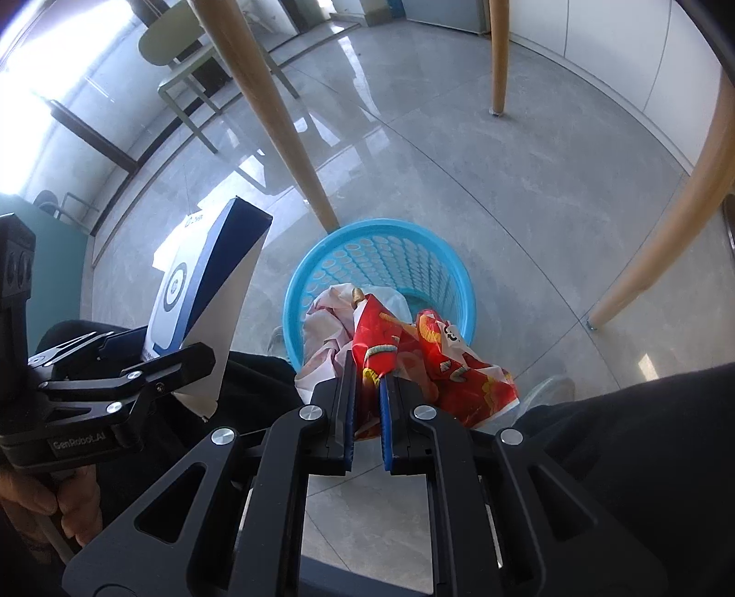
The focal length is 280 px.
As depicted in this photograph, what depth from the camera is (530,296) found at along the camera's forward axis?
20.97 inches

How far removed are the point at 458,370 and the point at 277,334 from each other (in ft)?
1.873

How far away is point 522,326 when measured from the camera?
522mm

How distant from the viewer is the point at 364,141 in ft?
2.612

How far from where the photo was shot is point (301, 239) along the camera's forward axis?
753 millimetres

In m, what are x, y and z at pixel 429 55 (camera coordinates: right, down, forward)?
(0.271, -0.995, 0.869)

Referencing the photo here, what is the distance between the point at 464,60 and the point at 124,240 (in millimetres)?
1985

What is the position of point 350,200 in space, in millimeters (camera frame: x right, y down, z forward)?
(-41, -244, 741)

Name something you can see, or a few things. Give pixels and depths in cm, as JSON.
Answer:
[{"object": "crumpled red snack wrapper", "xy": [441, 363], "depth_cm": 12.1}, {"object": "wooden counter leg", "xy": [276, 120], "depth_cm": 34.3}, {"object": "pale plastic bag", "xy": [329, 317], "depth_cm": 15.1}]

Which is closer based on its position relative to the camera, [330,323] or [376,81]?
[330,323]

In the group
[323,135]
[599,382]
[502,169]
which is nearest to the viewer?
[599,382]

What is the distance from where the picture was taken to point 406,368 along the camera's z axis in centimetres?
11.9

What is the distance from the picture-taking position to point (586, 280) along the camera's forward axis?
495 millimetres

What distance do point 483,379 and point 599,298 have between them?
1.940 feet

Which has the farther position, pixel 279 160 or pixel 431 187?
pixel 279 160

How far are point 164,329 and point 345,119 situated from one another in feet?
3.137

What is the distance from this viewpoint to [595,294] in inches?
18.90

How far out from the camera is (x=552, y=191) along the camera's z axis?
57.3 cm
